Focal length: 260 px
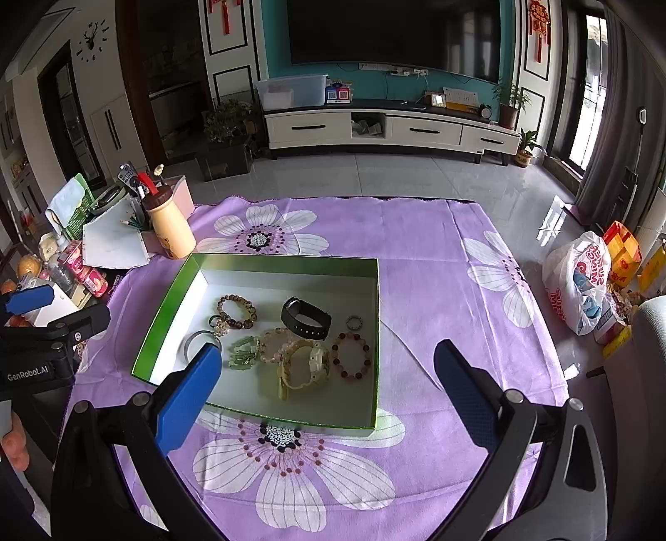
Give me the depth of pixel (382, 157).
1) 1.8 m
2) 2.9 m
1)
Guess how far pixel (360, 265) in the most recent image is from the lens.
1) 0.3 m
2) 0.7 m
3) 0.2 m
1)
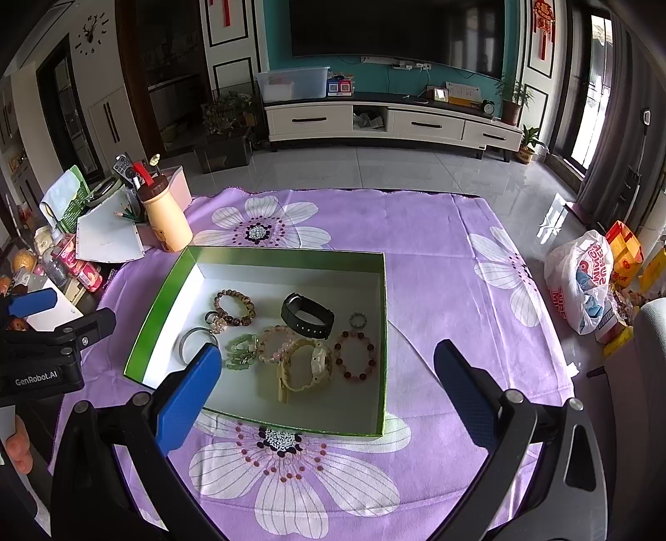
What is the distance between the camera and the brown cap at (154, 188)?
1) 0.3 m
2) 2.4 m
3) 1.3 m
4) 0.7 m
1)
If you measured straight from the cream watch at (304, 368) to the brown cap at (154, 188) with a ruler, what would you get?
0.4 m
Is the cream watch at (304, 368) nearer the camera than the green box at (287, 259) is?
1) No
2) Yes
2)
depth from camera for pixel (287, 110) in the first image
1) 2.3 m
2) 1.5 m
2)
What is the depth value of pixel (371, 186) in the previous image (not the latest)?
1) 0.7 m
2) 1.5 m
2)
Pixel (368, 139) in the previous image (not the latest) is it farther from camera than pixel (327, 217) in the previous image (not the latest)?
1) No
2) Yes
2)
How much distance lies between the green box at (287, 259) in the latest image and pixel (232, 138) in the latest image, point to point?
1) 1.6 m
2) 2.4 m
1)
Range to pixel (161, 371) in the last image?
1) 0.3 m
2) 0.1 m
1)
